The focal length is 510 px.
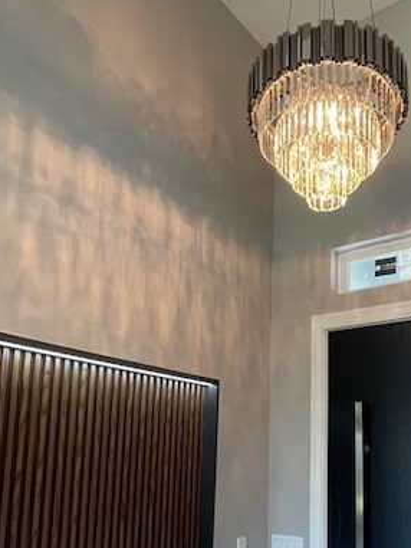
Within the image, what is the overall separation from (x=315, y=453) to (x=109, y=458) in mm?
1052

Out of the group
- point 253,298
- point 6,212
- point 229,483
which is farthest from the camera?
point 253,298

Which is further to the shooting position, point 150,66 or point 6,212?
point 150,66

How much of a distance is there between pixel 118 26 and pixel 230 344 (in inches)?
55.6

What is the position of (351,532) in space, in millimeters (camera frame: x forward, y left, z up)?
(2156, -687, -1220)

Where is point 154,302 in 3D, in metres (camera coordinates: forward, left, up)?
(2.24, 0.20, -0.14)

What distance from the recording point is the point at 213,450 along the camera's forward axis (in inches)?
91.7

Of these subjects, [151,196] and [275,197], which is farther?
[275,197]

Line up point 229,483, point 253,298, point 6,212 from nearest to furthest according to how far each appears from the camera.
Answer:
point 6,212, point 229,483, point 253,298

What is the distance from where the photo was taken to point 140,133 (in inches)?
95.3

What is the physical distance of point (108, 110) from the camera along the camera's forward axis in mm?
2302

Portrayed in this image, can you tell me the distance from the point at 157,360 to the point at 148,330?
13 centimetres

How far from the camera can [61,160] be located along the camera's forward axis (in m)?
2.06

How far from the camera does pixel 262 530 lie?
2436 mm

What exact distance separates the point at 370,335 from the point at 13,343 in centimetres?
159

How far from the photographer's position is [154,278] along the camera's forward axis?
7.45 feet

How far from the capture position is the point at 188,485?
7.28 ft

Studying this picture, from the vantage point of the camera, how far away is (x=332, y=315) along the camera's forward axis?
8.51 feet

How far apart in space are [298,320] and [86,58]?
1.47 m

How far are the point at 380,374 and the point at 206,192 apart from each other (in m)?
1.23

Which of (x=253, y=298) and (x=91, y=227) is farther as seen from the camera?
(x=253, y=298)

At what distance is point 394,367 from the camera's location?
2.29 meters

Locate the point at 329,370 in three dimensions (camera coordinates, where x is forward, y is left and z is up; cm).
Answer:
(252, -64, -50)
